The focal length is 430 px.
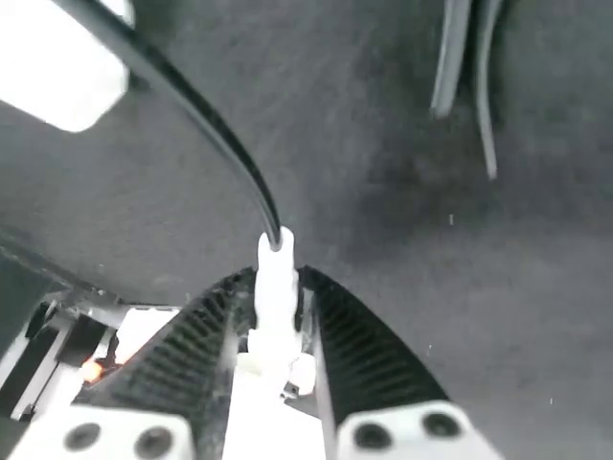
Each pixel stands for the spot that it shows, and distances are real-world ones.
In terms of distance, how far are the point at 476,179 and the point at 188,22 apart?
8.6 centimetres

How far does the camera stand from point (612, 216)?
0.406 feet

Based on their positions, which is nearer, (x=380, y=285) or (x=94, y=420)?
(x=94, y=420)

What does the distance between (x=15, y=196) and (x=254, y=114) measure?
4.76 inches

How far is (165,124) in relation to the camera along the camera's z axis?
0.130 meters

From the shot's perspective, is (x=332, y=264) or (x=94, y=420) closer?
(x=94, y=420)

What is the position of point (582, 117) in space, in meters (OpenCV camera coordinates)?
(0.066, -0.025, 0.102)

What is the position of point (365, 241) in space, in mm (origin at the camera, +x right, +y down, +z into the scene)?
(23, 6, 154)

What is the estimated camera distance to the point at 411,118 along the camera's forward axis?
11.2 cm

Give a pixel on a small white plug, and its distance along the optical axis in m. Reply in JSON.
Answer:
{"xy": [280, 253], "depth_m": 0.122}

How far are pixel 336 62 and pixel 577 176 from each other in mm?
71

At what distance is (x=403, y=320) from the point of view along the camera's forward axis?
7.58 inches

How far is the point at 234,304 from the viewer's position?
0.377ft

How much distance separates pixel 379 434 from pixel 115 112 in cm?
11.3

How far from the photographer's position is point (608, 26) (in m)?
0.086

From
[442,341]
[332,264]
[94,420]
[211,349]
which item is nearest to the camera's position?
[94,420]

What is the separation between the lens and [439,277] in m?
0.163

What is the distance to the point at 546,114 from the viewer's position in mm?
104
